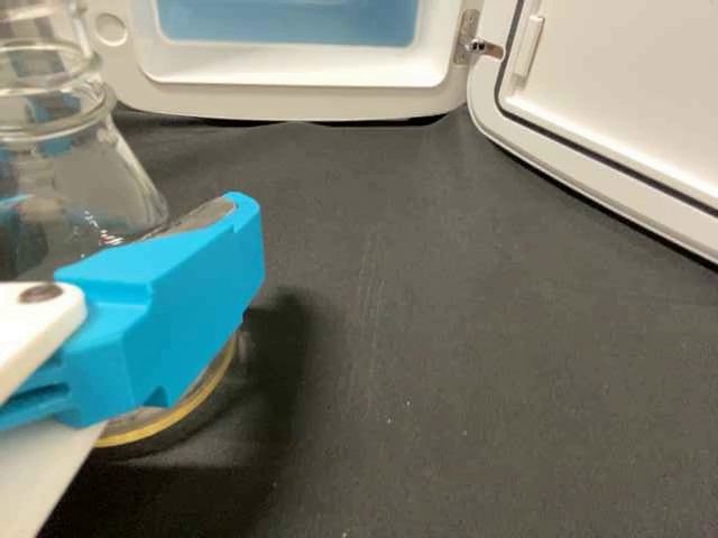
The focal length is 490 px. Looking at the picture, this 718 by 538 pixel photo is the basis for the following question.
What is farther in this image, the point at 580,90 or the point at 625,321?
the point at 580,90

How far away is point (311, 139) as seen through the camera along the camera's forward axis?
1.119 feet

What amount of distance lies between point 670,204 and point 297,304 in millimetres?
204

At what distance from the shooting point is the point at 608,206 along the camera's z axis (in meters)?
0.292

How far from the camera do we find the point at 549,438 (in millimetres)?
178

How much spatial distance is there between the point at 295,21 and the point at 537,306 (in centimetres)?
31.6

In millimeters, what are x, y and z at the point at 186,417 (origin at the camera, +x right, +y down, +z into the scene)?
(-60, 53, 175)

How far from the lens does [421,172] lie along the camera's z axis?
0.317 m

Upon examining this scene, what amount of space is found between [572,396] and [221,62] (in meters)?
0.320

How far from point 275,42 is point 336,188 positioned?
0.183 m

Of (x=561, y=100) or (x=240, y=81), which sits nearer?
(x=561, y=100)

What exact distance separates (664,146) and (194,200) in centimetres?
25.4

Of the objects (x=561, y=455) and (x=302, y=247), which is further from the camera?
(x=302, y=247)

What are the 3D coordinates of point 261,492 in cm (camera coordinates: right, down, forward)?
(-2.9, 7.1, 15.7)

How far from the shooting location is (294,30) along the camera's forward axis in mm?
407

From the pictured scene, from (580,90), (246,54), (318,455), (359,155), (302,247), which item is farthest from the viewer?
(246,54)

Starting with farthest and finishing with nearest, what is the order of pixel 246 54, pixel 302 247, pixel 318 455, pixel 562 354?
1. pixel 246 54
2. pixel 302 247
3. pixel 562 354
4. pixel 318 455

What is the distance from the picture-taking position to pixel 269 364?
0.194 m

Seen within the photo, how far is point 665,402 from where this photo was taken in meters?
0.193

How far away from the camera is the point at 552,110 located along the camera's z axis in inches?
11.99

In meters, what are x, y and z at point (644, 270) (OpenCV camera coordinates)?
(0.149, 0.000, 0.254)

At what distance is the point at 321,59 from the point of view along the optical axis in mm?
386

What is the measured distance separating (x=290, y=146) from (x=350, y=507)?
242 millimetres
